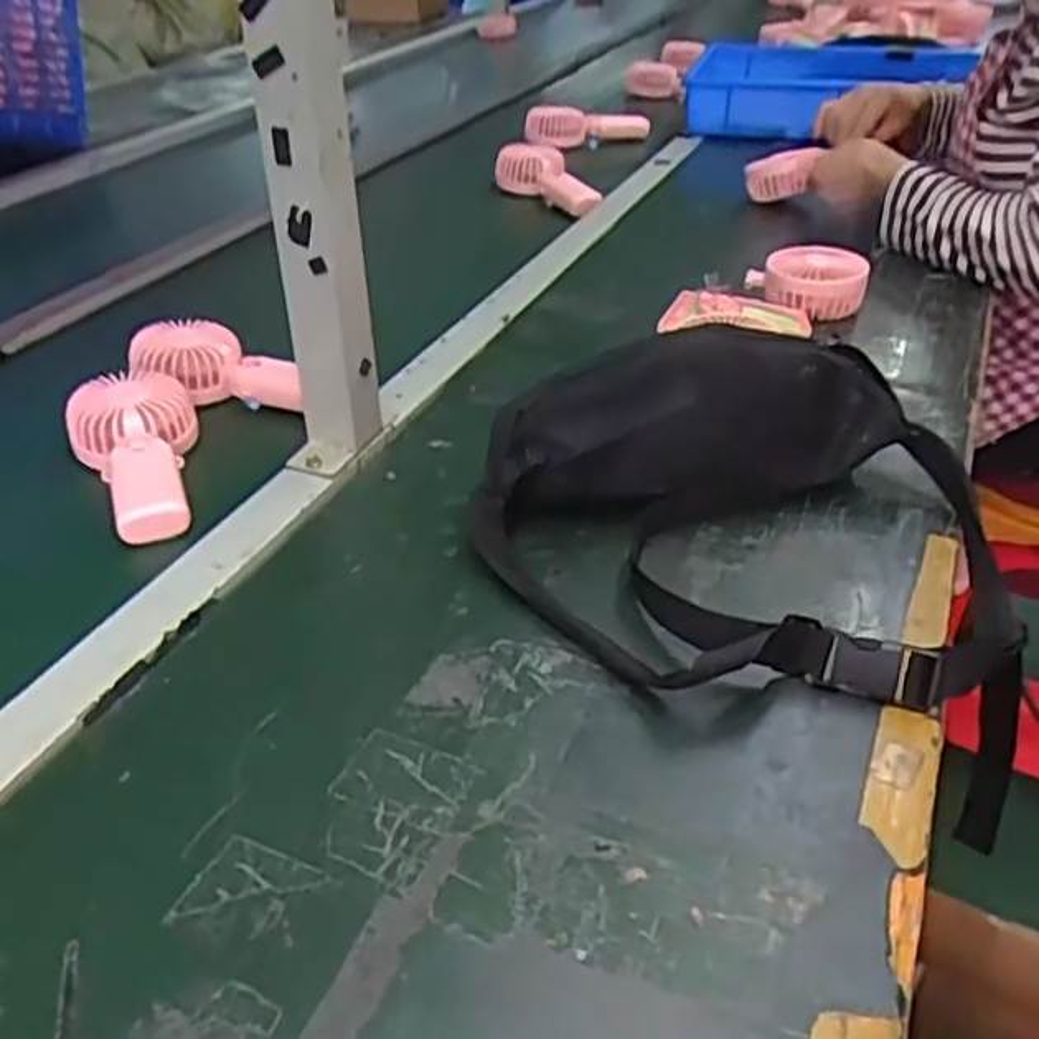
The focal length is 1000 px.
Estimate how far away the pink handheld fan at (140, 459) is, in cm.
69.3
